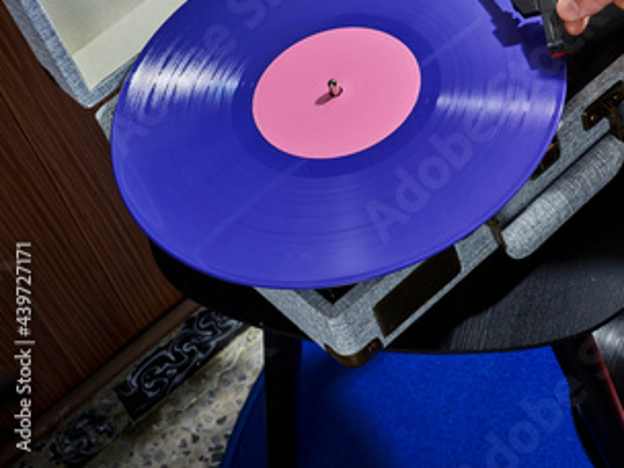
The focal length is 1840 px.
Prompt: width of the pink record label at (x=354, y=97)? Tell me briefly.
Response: About 10.9cm across.

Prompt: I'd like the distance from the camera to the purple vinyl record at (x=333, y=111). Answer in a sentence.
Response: The purple vinyl record at (x=333, y=111) sits about 116.0cm away.

